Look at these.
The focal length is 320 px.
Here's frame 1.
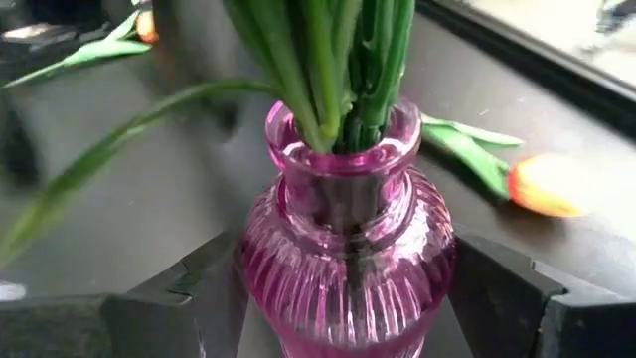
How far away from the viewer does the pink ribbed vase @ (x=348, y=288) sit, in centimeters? 7.9 centimeters.
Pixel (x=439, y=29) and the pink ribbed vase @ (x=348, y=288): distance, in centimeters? 38.2 centimeters.
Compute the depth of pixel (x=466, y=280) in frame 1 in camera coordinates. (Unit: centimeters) 8.4 centimeters.
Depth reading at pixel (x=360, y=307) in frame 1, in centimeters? 7.8 centimeters.
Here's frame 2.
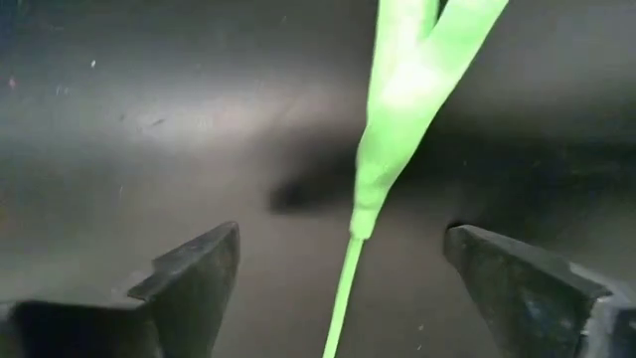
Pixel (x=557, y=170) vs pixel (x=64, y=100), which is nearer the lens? Pixel (x=557, y=170).
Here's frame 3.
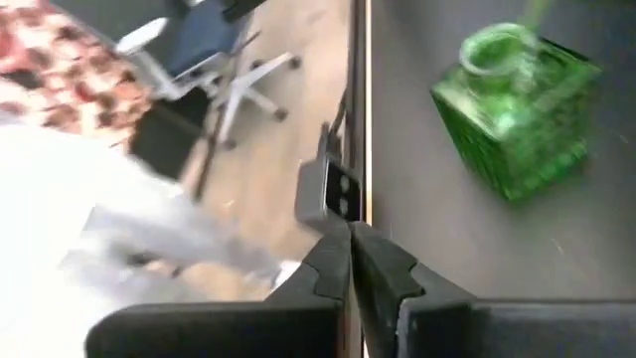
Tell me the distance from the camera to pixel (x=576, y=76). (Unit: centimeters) 13.6 centimeters.
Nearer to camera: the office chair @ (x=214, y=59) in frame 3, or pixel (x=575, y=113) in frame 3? Pixel (x=575, y=113) in frame 3.
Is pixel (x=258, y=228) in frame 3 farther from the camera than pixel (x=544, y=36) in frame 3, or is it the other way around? Pixel (x=258, y=228) in frame 3.
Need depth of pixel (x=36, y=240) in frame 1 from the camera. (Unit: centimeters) 23.4 centimeters.
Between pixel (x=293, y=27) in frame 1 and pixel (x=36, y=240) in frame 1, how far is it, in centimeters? 28.4 centimeters.
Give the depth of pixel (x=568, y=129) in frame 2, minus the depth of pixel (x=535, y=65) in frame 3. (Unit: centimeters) -4.6 centimeters.
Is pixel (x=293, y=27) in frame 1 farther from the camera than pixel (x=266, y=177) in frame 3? No.
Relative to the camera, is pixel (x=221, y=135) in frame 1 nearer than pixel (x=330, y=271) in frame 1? No.
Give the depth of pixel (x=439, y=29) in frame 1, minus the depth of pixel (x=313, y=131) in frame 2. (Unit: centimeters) 26.6 centimeters.
